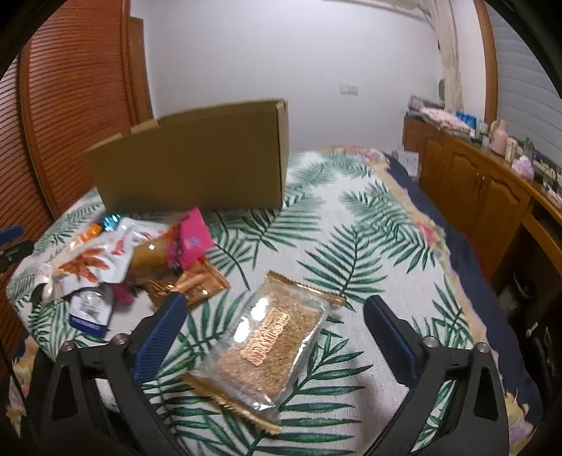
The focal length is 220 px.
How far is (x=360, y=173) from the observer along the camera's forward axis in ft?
1.16

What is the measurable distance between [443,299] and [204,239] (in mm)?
215

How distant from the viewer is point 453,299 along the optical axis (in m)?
0.14

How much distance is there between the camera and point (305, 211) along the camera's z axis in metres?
0.26

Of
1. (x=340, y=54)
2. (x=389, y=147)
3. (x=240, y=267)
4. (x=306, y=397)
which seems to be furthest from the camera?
(x=389, y=147)

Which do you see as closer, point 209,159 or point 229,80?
point 209,159

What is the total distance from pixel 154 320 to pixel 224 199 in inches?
7.96

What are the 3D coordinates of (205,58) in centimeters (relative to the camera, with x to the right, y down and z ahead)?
(-64.6, -163.5, 144.8)

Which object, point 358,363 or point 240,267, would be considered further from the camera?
point 240,267

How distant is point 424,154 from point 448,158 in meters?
0.34

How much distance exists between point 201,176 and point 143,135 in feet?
0.30

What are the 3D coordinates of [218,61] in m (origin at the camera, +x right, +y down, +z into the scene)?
(-0.521, -1.582, 1.479)

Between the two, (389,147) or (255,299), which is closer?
(255,299)

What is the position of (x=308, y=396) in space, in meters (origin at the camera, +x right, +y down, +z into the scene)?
(0.020, 0.097, 0.101)

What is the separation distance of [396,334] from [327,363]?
0.211ft

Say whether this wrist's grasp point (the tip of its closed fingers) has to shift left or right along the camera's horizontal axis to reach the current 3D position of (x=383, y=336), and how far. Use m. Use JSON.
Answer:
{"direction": "right", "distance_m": 0.049}

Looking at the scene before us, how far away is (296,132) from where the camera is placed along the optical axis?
1.90m

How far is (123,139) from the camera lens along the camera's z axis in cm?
21.0

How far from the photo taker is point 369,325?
0.324 ft

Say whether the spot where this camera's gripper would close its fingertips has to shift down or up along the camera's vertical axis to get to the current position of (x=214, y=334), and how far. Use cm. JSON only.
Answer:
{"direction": "down", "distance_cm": 3.7}

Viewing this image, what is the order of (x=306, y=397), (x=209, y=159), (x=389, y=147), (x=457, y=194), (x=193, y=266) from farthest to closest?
1. (x=389, y=147)
2. (x=457, y=194)
3. (x=209, y=159)
4. (x=193, y=266)
5. (x=306, y=397)

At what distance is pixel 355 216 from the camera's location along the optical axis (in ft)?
0.81

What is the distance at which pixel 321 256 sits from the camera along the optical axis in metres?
0.20

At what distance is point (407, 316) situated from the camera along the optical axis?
13.6cm

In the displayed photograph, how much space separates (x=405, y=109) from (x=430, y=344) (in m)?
2.33

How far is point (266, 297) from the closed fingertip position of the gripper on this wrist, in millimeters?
16

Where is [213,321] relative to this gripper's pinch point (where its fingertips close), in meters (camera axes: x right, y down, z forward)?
(-0.047, 0.030, 0.020)
